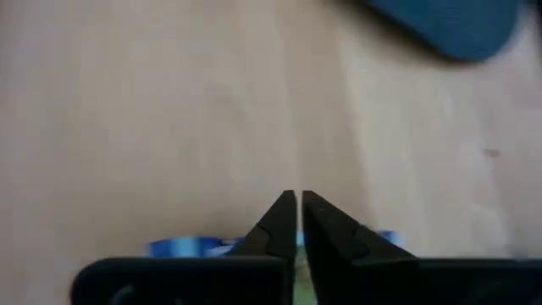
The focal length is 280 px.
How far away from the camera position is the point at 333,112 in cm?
17.8

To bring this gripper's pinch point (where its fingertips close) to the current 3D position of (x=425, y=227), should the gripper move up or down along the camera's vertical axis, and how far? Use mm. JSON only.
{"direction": "down", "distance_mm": 33}

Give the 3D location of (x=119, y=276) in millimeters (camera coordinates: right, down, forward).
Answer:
(-20, 16, 35)

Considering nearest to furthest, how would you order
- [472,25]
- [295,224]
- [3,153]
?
1. [295,224]
2. [3,153]
3. [472,25]

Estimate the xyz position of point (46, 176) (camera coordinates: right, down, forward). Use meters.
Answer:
(-0.094, 0.009, 0.113)

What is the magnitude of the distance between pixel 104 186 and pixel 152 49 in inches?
2.84

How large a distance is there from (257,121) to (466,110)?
195mm

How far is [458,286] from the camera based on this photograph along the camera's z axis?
0.036 m

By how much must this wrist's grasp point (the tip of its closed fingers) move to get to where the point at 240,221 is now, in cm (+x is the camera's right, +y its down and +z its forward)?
(-2.7, 1.6, 3.3)

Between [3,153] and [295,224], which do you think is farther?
[3,153]

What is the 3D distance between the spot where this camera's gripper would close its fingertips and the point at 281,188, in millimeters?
46

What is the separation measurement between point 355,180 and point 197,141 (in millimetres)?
100

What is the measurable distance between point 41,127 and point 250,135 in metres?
0.094

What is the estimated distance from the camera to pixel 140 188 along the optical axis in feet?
0.415

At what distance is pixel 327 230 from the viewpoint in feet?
0.238

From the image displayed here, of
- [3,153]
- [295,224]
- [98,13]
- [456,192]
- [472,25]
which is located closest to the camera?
[295,224]

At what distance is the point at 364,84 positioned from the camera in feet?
0.637

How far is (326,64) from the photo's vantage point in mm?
184

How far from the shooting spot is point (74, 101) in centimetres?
12.2

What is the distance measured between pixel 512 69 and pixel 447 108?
0.125m

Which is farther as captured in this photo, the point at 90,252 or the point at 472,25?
the point at 472,25

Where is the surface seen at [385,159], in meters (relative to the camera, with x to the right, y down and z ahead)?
(0.078, 0.004, 0.189)

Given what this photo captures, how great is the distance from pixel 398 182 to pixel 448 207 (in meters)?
0.052

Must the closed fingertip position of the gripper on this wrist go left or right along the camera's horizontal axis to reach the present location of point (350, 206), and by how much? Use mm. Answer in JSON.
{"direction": "right", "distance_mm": 38}

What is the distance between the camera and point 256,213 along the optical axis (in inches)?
5.75

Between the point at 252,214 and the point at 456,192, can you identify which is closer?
the point at 252,214

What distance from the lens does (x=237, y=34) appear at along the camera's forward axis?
162mm
